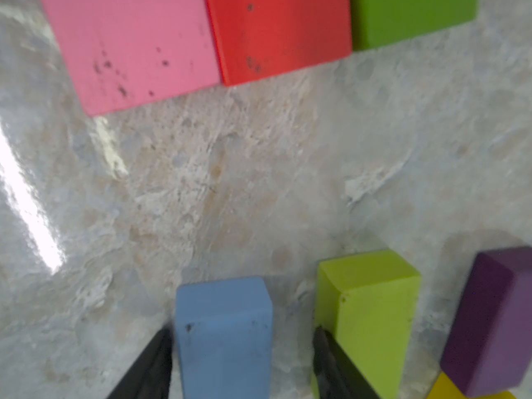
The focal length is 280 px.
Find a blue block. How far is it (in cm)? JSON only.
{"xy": [223, 344], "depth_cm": 7.9}
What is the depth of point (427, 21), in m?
0.06
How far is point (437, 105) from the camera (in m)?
0.09
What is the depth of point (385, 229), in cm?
9.8
